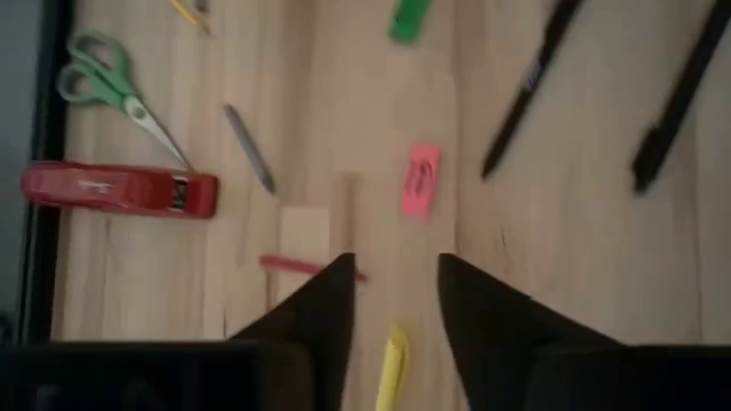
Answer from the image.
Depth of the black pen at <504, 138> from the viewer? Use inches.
9.9 inches

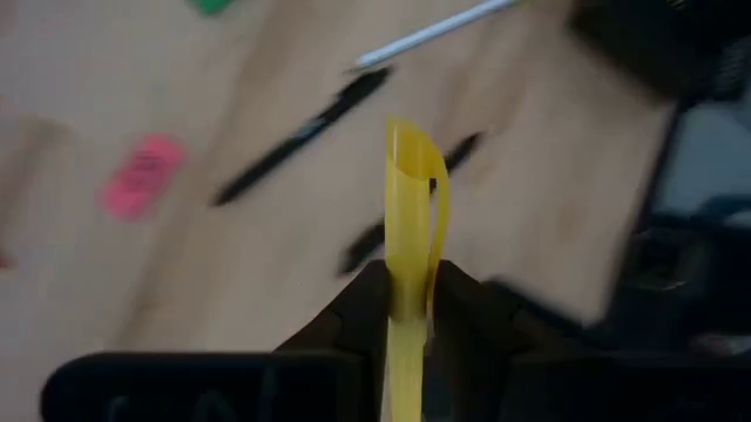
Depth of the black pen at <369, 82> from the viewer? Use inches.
10.2 inches

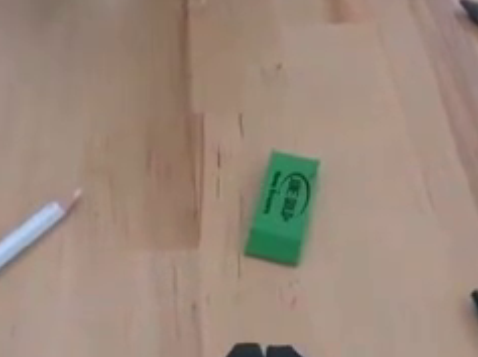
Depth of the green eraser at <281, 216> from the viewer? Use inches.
9.6 inches

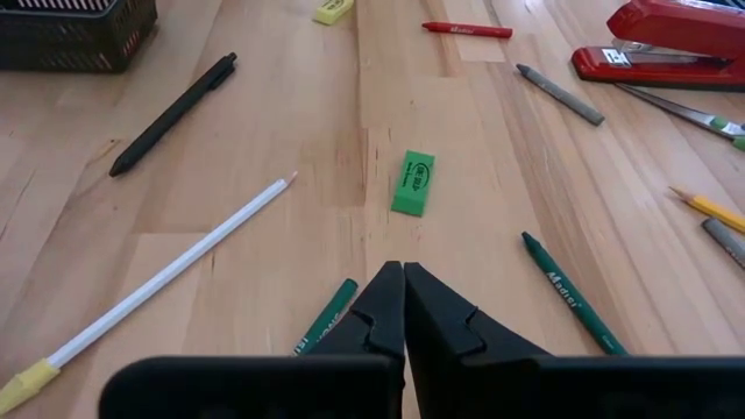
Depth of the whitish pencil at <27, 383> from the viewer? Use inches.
6.7 inches

